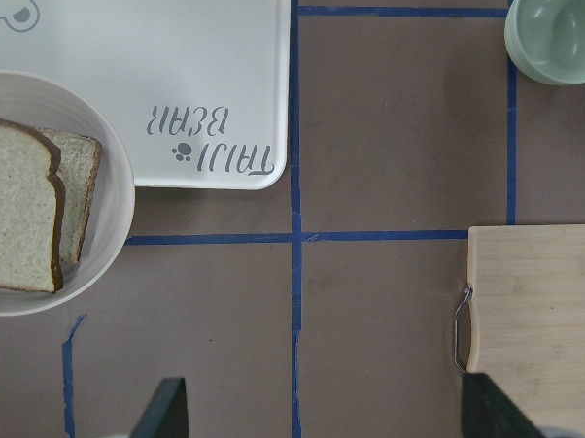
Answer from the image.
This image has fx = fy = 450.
whether the point at 76,98 is farther from the viewer than the point at 202,74
Return a boolean.
Answer:
false
Length of the straight line joining the point at 447,196 and the point at 444,123 (meters)?
Answer:
It's about 0.079 m.
Depth to the point at 136,403, please. Measure in meters.
Answer:
It's roughly 0.480 m from the lens.
What distance separates the point at 202,74 from the point at 136,403 (meters)?
Answer:
They're about 0.357 m apart.
Distance of the point at 447,196 from the lens (meters)?
Answer:
It's roughly 0.492 m from the lens.
